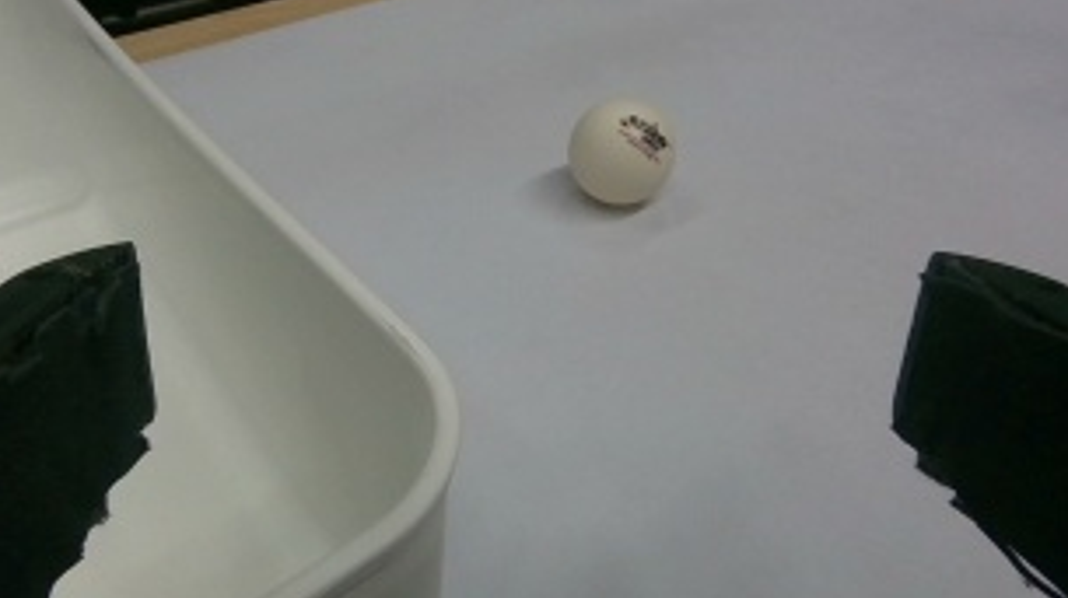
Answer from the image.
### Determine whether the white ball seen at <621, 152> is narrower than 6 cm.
yes

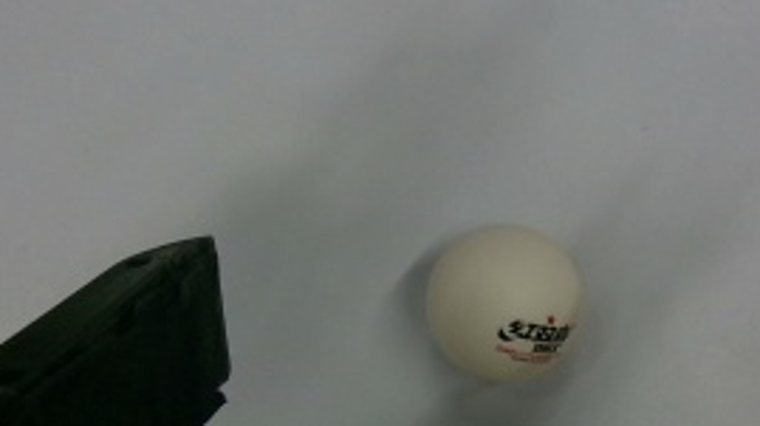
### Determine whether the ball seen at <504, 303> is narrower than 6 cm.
yes

